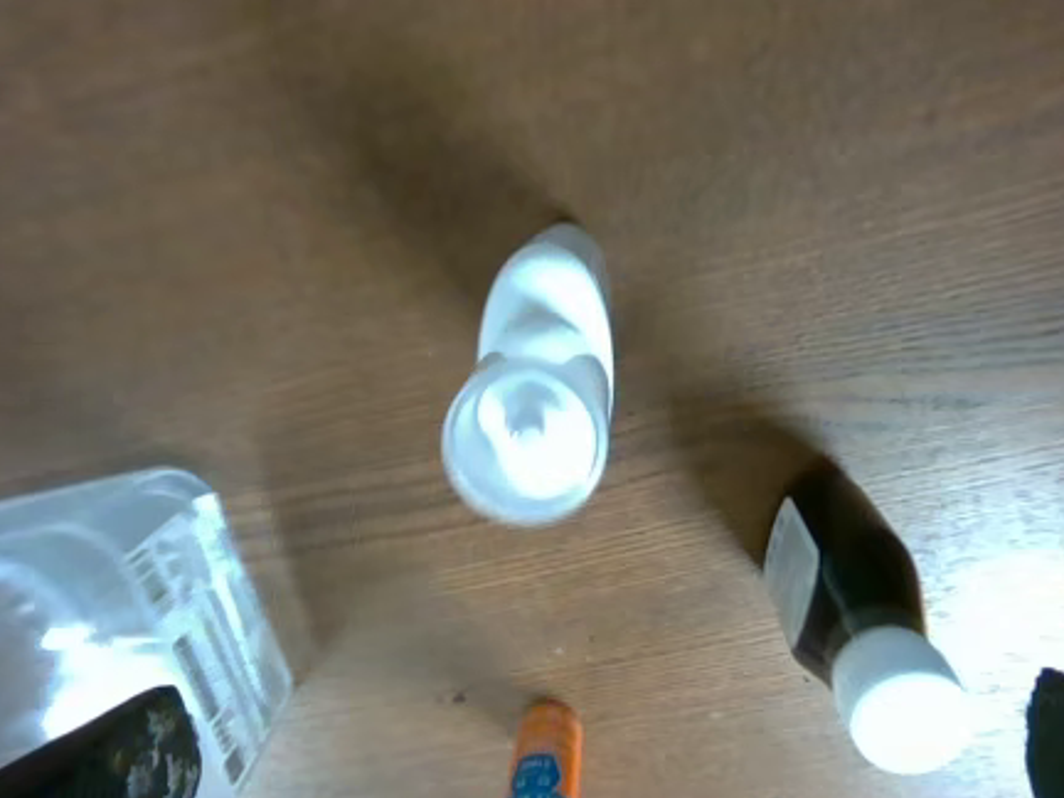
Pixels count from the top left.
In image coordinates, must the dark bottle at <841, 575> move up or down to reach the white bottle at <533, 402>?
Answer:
Up.
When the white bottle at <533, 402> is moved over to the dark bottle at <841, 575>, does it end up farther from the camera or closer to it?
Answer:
Farther.
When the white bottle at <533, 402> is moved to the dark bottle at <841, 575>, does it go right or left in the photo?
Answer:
Right.
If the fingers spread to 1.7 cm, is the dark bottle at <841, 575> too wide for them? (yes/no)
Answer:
Yes.
